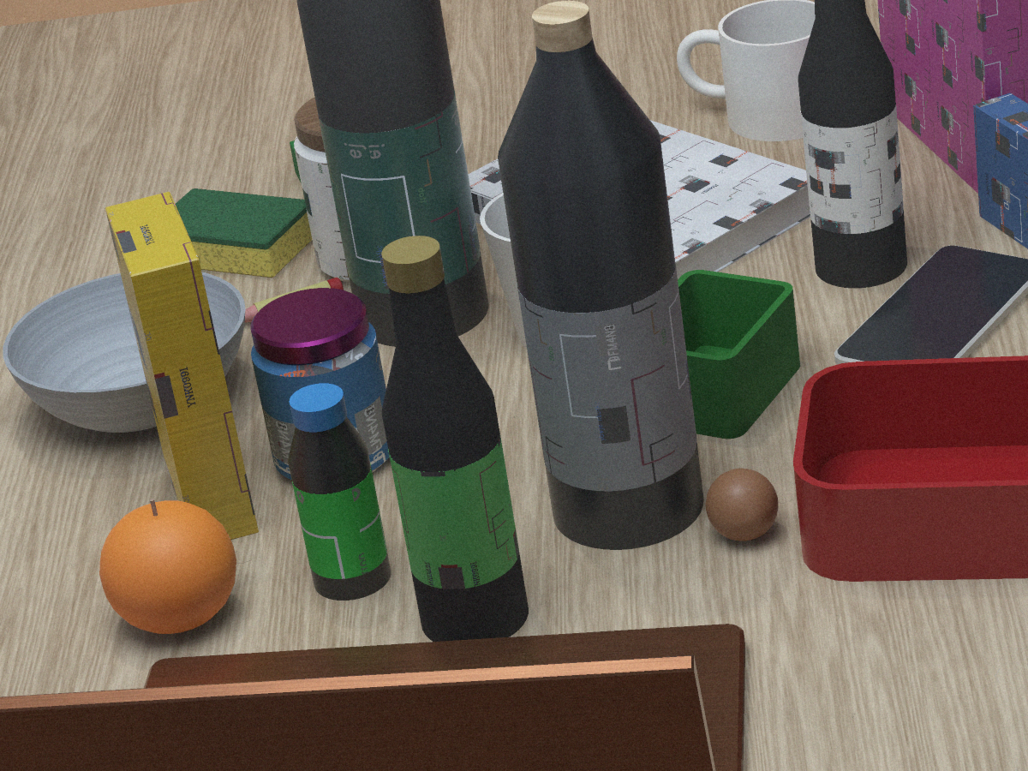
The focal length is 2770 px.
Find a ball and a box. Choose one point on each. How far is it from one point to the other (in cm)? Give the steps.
Ball: at (742, 505), depth ≈ 153.2 cm
Box: at (182, 360), depth ≈ 156.6 cm
Gap in the image plane ≈ 32.4 cm
Depth gap = 156.6 - 153.2 = 3.4 cm
Total distance = √(gap in the image plane² + depth gap²) = √(32.4² + 3.4²) = 32.6 cm
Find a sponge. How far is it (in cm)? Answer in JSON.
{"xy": [244, 230], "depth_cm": 191.4}
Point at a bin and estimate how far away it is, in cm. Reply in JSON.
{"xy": [752, 362], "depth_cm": 164.8}
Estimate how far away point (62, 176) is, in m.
2.100
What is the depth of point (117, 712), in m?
1.173
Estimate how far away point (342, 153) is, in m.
1.741
